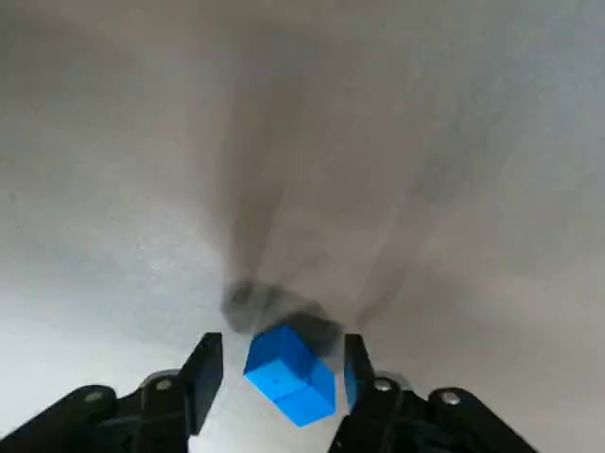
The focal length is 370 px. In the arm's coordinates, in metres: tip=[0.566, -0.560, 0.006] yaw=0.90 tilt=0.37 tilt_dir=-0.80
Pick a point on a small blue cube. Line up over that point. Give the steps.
Small blue cube: at (287, 373)
Going straight down, the gripper lands at: (284, 350)
Offset right in the image ≈ 0.003 m
Offset up in the image ≈ 0.002 m
Image right, in the arm's axes = (cos(yaw), sin(yaw)) = (cos(0.90), sin(0.90)) = (0.622, 0.783)
Image up, in the arm's axes = (-sin(yaw), cos(yaw)) = (-0.783, 0.622)
Move = offset right × image right + offset up × image up = 0.003 × (0.622, 0.783) + 0.002 × (-0.783, 0.622) = (0.000, 0.004) m
New position = tip + move = (0.566, -0.560) + (0.000, 0.004) = (0.566, -0.556) m
Distance to move = √(0.000² + 0.004²) = 0.004 m
Lined up before moving (within 0.02 m)? 0.004 < 0.02, so yes
